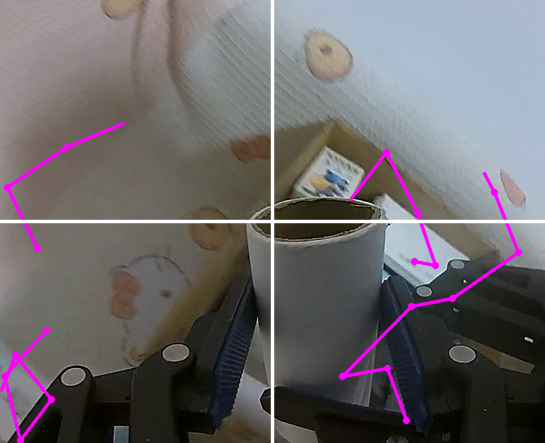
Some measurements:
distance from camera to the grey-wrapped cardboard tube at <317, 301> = 10.6 cm
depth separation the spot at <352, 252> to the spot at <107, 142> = 30.4 cm
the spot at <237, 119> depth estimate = 40.6 cm
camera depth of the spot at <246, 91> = 38.2 cm
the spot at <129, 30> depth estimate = 35.9 cm
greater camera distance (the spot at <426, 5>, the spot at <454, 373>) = the spot at <426, 5>
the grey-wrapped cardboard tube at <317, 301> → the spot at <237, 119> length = 33.7 cm
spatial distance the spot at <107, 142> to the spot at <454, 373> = 43.7 cm
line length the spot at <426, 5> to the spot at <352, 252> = 37.4 cm
